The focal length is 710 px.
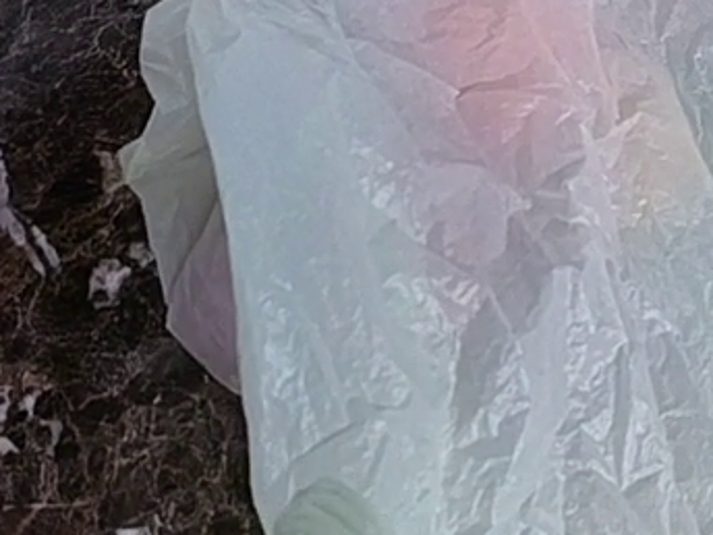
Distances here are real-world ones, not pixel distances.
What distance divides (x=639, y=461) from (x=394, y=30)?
120 mm

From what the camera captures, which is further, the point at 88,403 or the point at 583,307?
the point at 88,403

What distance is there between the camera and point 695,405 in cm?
16.5

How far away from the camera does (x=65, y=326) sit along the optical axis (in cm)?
21.4

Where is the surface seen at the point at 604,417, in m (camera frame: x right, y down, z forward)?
(0.058, 0.035, 0.157)

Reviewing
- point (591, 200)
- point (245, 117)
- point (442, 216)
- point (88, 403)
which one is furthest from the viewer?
point (88, 403)

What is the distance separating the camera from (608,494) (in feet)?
0.493

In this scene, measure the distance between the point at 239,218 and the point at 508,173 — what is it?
0.072m

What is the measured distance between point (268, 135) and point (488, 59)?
72 mm

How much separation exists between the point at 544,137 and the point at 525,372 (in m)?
0.062

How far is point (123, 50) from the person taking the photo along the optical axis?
22.9 cm

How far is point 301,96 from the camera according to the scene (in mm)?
145

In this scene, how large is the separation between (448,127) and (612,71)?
0.071 m

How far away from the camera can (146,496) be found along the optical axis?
0.216m

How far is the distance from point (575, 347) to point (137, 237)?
5.54 inches

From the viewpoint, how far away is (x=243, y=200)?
130 mm

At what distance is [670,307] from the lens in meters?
0.174

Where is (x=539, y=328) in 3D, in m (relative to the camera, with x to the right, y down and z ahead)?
(0.042, 0.014, 0.160)

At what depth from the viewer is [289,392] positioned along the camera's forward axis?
12.5 centimetres

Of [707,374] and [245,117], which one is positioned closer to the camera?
[245,117]

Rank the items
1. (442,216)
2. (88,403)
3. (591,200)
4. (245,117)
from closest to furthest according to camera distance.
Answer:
1. (245,117)
2. (442,216)
3. (591,200)
4. (88,403)

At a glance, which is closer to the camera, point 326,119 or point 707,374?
point 326,119

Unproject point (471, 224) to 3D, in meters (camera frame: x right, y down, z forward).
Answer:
(0.026, -0.010, 0.160)
